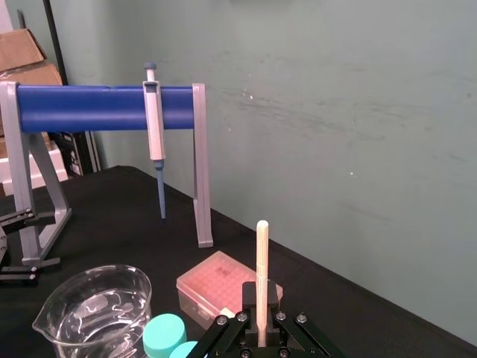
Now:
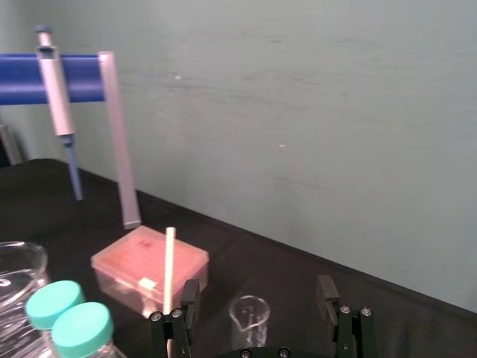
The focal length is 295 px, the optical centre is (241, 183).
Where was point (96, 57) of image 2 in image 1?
[190, 88]
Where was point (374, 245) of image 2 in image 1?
[446, 288]
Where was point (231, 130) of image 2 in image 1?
[300, 152]
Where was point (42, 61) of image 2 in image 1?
[147, 94]
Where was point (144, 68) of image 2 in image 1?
[219, 86]
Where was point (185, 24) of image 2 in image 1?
[265, 48]
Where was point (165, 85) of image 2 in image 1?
[238, 103]
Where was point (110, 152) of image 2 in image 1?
[178, 160]
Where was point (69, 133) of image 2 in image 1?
[162, 158]
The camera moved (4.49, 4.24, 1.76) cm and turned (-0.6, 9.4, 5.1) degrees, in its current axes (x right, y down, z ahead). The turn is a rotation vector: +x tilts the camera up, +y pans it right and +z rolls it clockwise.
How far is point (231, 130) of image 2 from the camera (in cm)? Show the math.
Same point in image 1: (300, 152)
Lens distortion: small
Corrected for the turn = (300, 152) rotated by (0.6, -9.4, -5.1) degrees = (248, 147)
Parallax in x = 248 − 231 = 17 px
Pixels from centre = 248 − 241 = 7 px
Depth = (focal length × move right − pixels from centre × move ahead) ÷ parallax = (295 × 4.49 − 7 × 1.76) ÷ 17 = (1324.55 − 12.32) ÷ 17 = 1312.23 ÷ 17 = 77.2 cm
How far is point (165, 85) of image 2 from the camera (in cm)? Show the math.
Same point in image 1: (238, 103)
Lens distortion: small
Corrected for the turn = (238, 103) rotated by (0.6, -9.4, -5.1) degrees = (182, 101)
Parallax in x = 182 − 165 = 17 px
Pixels from centre = 182 − 241 = -59 px
Depth = (focal length × move right − pixels from centre × move ahead) ÷ parallax = (295 × 4.49 − (-59) × 1.76) ÷ 17 = (1324.55 − (-103.84)) ÷ 17 = 1428.39 ÷ 17 = 84.0 cm
